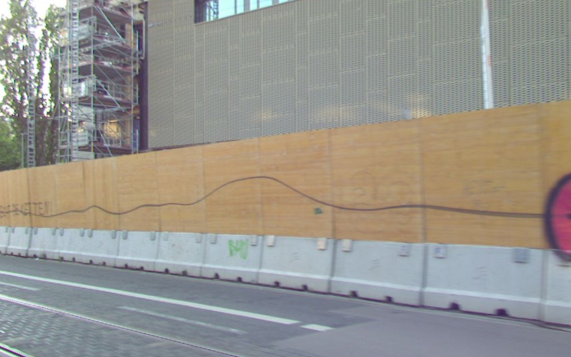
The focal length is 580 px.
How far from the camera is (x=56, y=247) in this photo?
19.4m

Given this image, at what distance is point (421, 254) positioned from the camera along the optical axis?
30.8ft

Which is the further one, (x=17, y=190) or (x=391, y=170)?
(x=17, y=190)

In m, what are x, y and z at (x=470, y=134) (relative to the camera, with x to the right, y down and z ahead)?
(2.82, -0.65, 8.70)

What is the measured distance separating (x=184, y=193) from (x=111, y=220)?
3646 mm

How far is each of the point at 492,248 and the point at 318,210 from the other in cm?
360

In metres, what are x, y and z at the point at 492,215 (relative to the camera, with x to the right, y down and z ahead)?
(3.10, 0.53, 8.47)

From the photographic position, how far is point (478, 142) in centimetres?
861

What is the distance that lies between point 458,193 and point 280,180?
4035 mm

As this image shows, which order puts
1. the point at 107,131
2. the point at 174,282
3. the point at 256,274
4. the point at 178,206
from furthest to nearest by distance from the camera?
the point at 107,131 > the point at 178,206 > the point at 174,282 > the point at 256,274

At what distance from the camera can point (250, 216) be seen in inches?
493

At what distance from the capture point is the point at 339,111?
30476 mm

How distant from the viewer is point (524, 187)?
8080mm

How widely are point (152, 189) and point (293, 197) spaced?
5237 mm

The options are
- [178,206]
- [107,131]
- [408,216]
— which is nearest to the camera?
[408,216]

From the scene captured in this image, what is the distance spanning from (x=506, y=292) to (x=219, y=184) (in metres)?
7.09

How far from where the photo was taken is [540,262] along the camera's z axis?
7911 mm

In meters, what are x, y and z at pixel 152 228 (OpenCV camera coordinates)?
(-3.40, 1.27, 15.39)

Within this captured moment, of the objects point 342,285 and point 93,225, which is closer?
point 342,285

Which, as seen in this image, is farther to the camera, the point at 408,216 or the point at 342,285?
the point at 342,285

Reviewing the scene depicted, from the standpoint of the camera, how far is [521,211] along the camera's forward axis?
815 centimetres

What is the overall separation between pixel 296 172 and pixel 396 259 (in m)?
2.81

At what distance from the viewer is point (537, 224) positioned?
26.2 ft
